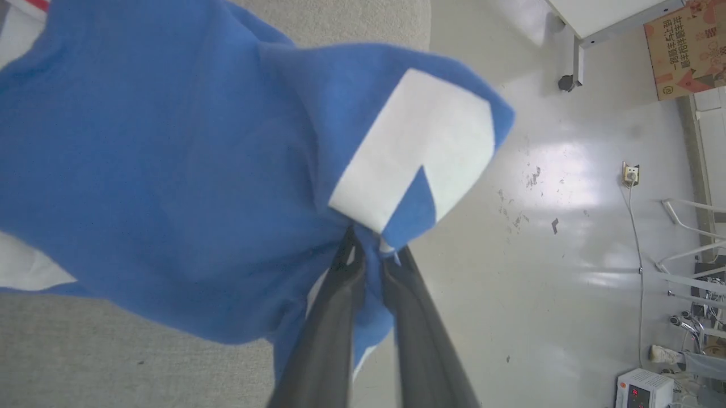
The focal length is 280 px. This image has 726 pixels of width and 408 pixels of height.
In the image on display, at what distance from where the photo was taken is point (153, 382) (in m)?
0.14

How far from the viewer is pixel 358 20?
0.701 feet

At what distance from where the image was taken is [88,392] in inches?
5.01

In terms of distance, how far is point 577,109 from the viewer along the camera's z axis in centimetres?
110.4

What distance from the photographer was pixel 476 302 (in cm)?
70.9

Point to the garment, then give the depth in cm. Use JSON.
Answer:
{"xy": [170, 169], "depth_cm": 10.6}

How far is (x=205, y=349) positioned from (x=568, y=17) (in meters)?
1.40

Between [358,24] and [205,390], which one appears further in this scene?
[358,24]

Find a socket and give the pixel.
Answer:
[630, 172]

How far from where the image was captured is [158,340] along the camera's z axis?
0.470 ft

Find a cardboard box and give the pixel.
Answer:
[686,50]

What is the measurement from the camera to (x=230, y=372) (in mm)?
161

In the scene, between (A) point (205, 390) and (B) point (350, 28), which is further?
(B) point (350, 28)

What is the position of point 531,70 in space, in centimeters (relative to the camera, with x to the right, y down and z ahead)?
(62.5, -49.2, 102.9)

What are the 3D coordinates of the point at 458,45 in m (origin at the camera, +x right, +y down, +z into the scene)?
(0.289, -0.478, 0.842)

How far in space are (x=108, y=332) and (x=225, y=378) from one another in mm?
65

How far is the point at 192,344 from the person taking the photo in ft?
0.50

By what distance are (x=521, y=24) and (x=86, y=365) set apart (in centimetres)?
135.7

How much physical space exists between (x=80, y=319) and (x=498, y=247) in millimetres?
810
